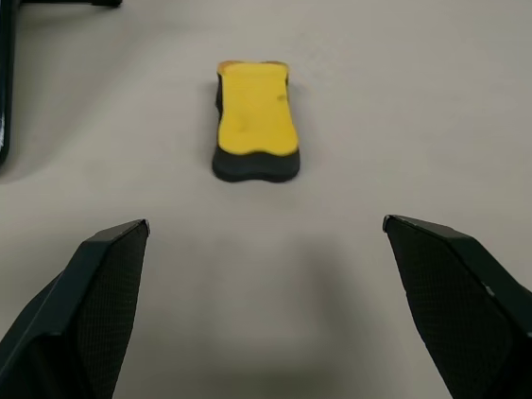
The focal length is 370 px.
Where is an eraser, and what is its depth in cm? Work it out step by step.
Location: (254, 122)
Opposite edges: (218, 121), (292, 121)
Apparent size = 292 - 218 = 74 px
True size ≈ 3.3 cm
Distance from the camera = focal length × true size / apparent size = 370 × 3.3 / 74 = 16.5 cm
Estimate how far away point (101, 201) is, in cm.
15.9
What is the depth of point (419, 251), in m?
0.087
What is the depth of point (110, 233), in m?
0.088
